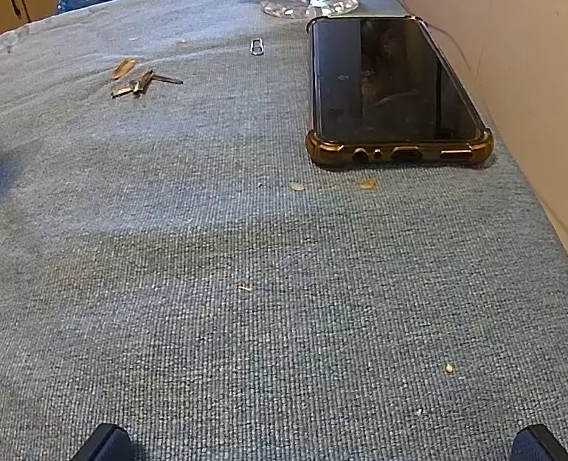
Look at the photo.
Prompt: Is pixel (73, 297) more than 6 centimeters from where the picture was taken?
A: Yes
B: No
Response: A

Prompt: Is pixel (561, 237) more than 20 centimeters from where the picture was taken?
A: No
B: Yes
Response: B

Prompt: Is pixel (81, 185) more than 28 centimeters from where the picture was taken?
A: Yes
B: No
Response: B

Prompt: Is pixel (545, 200) more than 20 centimeters from where the picture was taken?
A: Yes
B: No
Response: A

Prompt: Is pixel (304, 255) more than 27 centimeters from where the picture was taken?
A: No
B: Yes
Response: A

Prompt: Is pixel (457, 127) more than 30 centimeters from where the picture was taken?
A: No
B: Yes
Response: A

Prompt: How far away does pixel (49, 299) sit from the point where this was shot?
A: 29 centimeters
B: 15 centimeters
Response: B

